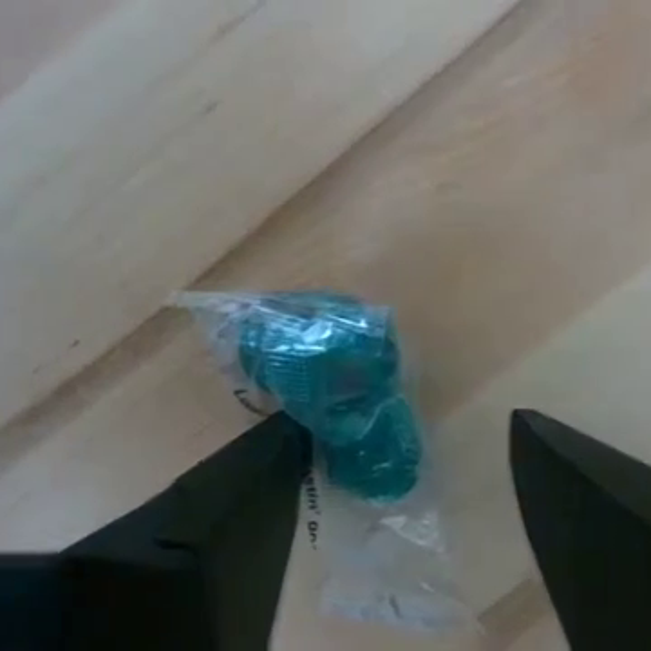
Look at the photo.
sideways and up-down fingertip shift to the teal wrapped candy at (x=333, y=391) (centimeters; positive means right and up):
(-1.3, +1.5)
